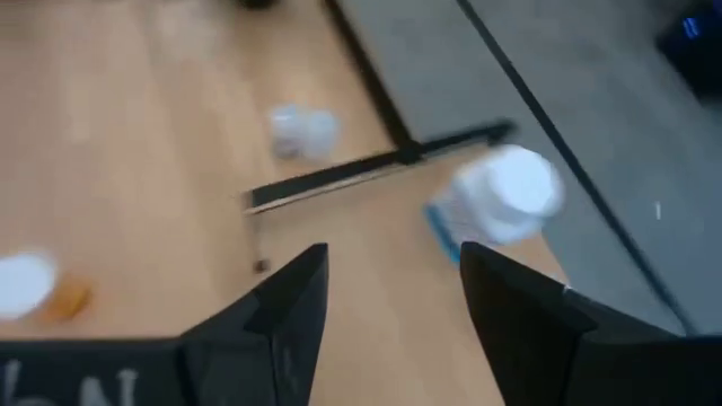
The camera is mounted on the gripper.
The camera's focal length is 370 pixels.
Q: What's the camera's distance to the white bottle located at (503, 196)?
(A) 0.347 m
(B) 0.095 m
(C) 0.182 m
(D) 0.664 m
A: (C)
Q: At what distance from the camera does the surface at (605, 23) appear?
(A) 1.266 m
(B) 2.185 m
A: (B)
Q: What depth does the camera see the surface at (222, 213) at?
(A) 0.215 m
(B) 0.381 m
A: (B)
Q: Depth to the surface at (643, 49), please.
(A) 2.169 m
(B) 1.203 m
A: (A)
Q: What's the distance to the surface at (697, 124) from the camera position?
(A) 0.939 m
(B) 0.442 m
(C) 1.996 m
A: (C)
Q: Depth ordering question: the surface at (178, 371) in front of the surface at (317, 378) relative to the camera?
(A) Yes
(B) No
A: (A)
